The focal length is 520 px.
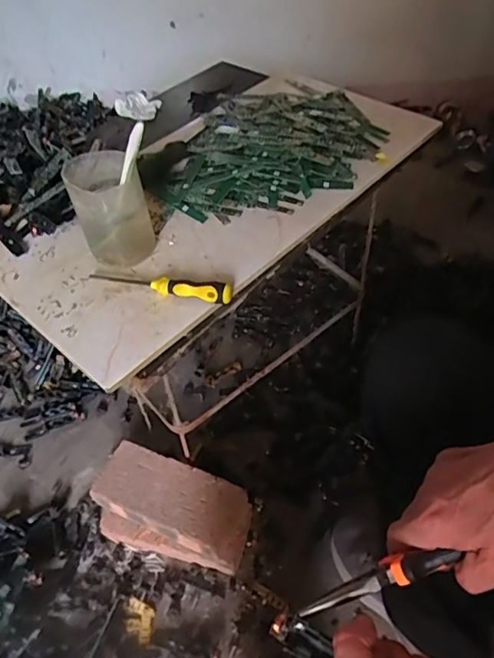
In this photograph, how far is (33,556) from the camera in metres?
0.80

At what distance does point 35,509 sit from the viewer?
867 millimetres

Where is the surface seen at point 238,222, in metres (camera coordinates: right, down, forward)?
(-0.011, -0.132, 0.638)

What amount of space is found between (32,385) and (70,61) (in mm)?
1056

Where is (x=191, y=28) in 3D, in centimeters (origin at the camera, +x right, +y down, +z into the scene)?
(-15.7, -84.7, 146.2)

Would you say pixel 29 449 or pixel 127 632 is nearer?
pixel 127 632

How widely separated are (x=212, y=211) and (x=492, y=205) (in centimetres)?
84.1

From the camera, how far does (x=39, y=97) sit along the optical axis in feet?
5.22

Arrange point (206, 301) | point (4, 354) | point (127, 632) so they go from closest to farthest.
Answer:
point (206, 301), point (127, 632), point (4, 354)

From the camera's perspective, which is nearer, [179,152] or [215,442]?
[179,152]

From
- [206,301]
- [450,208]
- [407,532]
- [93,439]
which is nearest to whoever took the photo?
[407,532]

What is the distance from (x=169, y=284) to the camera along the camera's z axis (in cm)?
55.1

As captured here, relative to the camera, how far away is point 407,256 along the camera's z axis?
3.852 feet

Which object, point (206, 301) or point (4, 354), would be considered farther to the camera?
point (4, 354)

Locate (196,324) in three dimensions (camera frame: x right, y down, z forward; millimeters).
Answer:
(-52, -4, 542)

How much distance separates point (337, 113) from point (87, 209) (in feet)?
1.28

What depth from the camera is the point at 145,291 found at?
0.56 metres

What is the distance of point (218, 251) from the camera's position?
605mm

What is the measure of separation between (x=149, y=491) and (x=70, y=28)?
4.471 ft

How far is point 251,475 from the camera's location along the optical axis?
889 millimetres

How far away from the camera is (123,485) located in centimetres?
79.3

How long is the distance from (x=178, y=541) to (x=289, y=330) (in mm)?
483

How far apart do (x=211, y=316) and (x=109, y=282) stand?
4.84 inches
